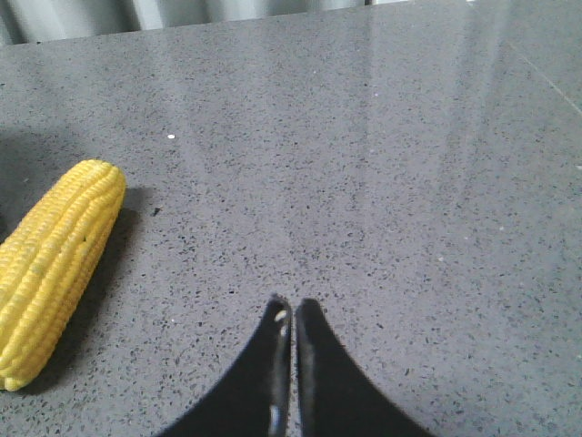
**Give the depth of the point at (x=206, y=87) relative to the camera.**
45.7 cm, roughly.

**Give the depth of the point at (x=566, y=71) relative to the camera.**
43.5 cm, roughly.

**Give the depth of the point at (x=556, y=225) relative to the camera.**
29.2 cm, roughly.

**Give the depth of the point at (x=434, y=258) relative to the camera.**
27.9 cm, roughly.

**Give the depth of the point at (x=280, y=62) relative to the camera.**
49.0 cm, roughly.

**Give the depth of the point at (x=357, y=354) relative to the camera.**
23.6 cm, roughly.

